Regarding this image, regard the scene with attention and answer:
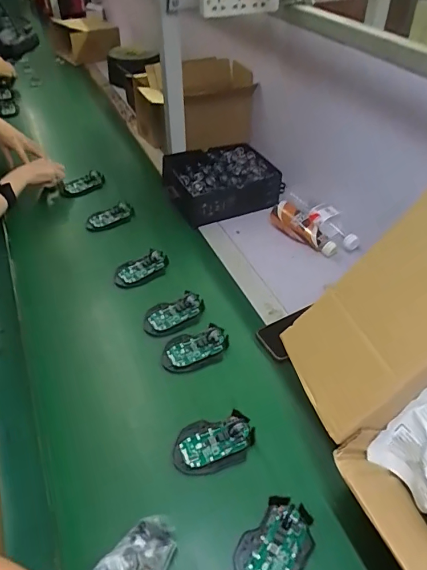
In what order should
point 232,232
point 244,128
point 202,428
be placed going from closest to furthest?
point 202,428 → point 232,232 → point 244,128

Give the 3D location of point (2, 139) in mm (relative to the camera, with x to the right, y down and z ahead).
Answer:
(-582, -401, 1186)

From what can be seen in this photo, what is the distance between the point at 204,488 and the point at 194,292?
33.2 cm

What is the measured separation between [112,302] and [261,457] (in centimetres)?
38.4

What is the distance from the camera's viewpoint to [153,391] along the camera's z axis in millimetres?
675

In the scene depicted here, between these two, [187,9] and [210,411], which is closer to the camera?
[210,411]

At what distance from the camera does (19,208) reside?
3.331 ft

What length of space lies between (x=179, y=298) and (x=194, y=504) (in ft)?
1.093

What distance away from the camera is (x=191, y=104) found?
101.6cm

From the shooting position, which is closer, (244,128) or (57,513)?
(57,513)

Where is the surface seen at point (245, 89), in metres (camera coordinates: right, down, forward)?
(0.079, -0.480, 1.044)

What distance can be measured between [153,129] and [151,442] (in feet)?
2.709

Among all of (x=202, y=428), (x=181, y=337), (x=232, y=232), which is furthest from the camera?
(x=232, y=232)

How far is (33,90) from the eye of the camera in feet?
5.396

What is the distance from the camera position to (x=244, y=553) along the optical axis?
0.506m

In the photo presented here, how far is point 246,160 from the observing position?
40.00 inches

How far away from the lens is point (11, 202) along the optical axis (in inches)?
38.72

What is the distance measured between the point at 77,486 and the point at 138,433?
11.2 cm

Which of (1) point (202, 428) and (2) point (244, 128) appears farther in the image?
(2) point (244, 128)

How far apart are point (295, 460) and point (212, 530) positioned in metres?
0.157

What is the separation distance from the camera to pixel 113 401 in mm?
664

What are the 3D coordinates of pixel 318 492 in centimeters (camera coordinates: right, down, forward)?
(15.1, 29.5, 61.5)

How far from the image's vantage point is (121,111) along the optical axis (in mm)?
1339
